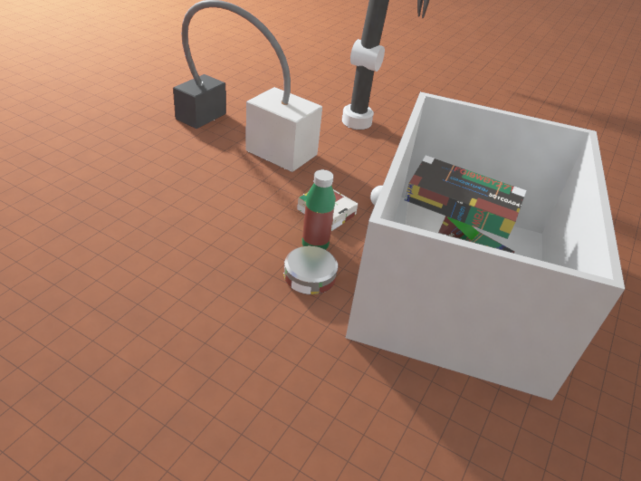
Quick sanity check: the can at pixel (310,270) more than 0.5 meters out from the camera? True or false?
true
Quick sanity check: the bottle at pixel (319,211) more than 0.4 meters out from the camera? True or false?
true
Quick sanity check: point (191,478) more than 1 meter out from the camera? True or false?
false
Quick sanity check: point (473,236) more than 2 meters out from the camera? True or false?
false
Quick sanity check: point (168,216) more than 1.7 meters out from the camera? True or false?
false
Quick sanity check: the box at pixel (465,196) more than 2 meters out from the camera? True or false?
false
